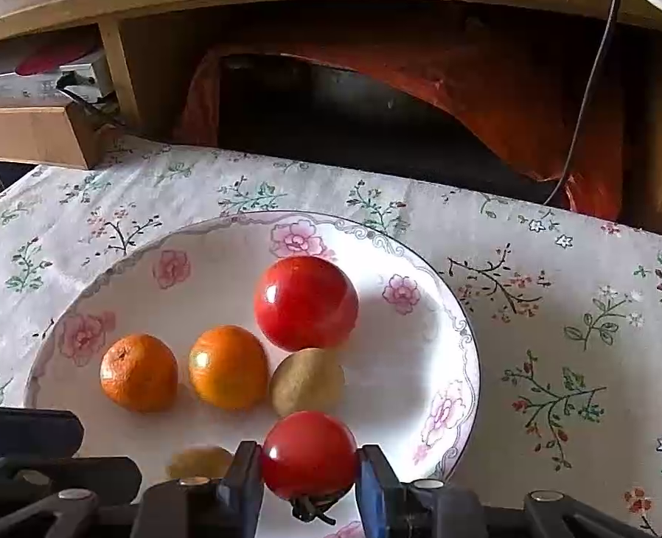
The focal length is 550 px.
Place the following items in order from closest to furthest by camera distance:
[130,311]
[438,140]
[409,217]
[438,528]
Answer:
[438,528]
[130,311]
[409,217]
[438,140]

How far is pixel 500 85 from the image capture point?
377mm

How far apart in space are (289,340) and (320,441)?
0.09 m

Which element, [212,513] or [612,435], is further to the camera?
[612,435]

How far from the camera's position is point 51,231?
341mm

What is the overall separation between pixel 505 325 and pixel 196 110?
0.30 meters

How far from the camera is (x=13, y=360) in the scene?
0.26 metres

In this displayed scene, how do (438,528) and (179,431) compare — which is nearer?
(438,528)

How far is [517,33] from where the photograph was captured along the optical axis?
1.319ft

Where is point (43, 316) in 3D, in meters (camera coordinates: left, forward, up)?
(0.163, 0.282, -0.024)

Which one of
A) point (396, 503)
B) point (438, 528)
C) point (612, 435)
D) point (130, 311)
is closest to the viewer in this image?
point (438, 528)

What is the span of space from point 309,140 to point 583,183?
213 millimetres

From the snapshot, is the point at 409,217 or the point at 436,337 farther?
the point at 409,217

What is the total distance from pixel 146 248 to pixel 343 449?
17.0cm

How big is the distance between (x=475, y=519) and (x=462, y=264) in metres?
0.21

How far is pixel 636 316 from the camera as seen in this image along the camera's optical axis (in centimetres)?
24.5

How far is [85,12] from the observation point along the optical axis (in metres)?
0.32

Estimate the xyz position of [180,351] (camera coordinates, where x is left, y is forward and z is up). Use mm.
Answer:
(70, 247, -38)

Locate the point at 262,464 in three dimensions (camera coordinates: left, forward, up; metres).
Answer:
(0.017, 0.131, -0.049)

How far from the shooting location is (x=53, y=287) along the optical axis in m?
0.30

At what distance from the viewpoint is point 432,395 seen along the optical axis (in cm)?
20.7

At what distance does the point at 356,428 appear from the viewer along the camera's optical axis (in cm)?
21.0

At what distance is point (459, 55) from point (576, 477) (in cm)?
29.9
